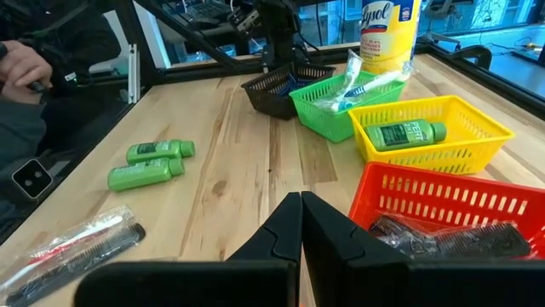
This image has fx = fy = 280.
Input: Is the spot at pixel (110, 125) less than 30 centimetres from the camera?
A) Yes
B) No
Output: B
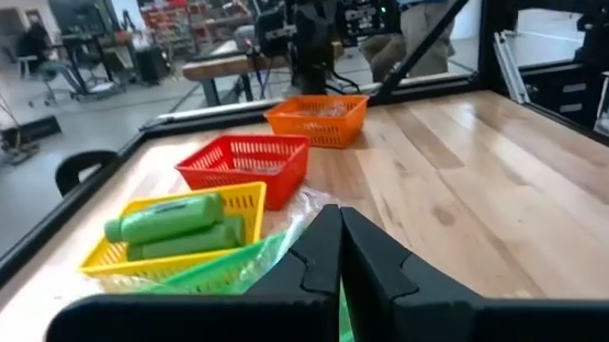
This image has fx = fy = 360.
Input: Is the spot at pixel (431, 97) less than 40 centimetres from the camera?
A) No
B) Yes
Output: A
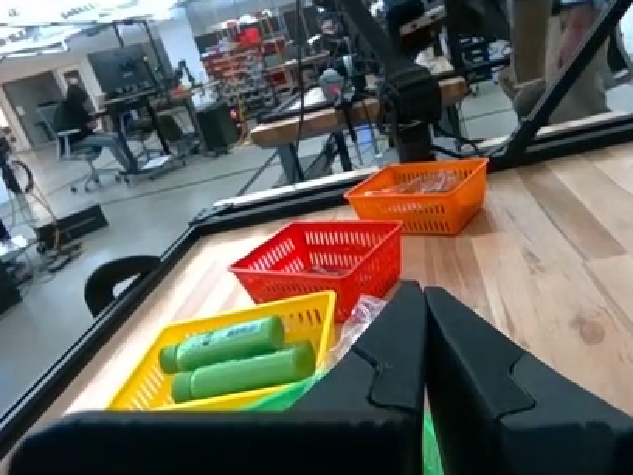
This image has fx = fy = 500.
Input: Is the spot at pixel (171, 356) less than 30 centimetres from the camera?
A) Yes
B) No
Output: B
